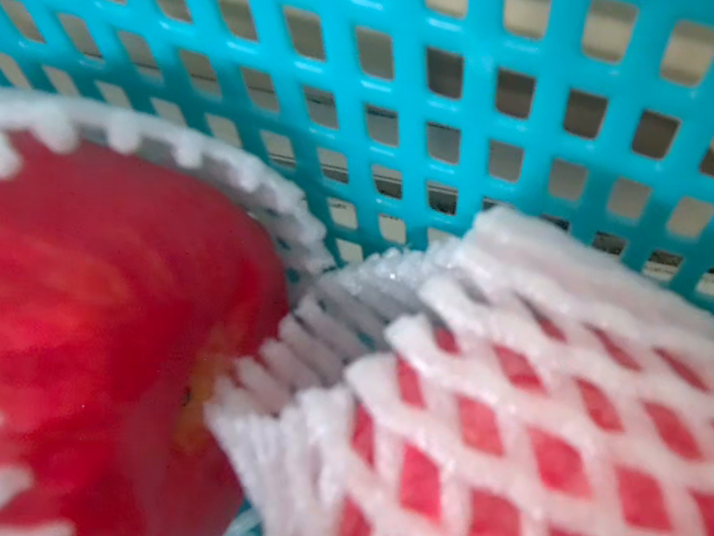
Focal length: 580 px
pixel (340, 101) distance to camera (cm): 10
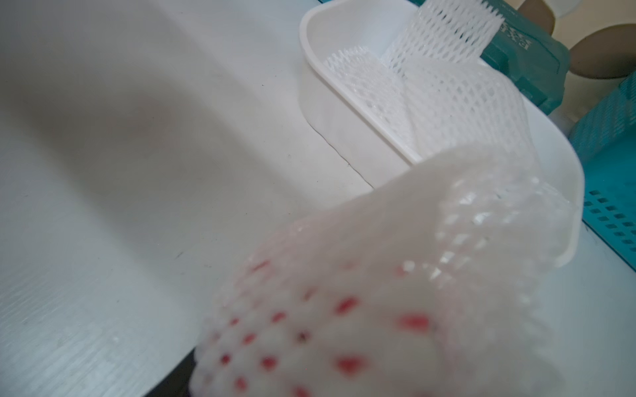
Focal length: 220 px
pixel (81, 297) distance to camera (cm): 12
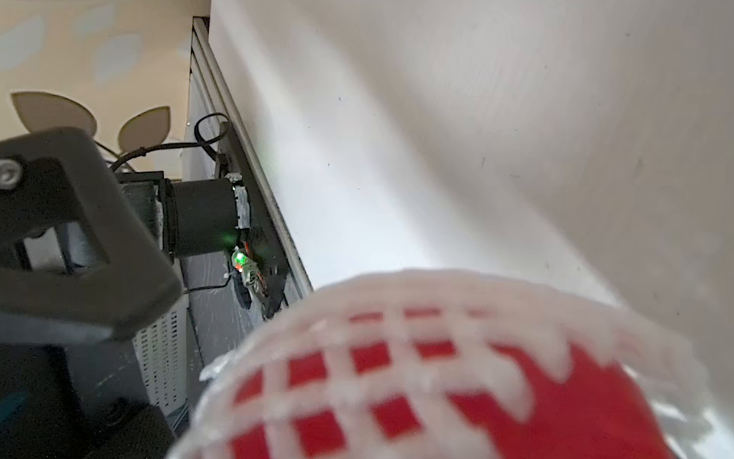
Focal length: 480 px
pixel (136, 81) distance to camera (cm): 71
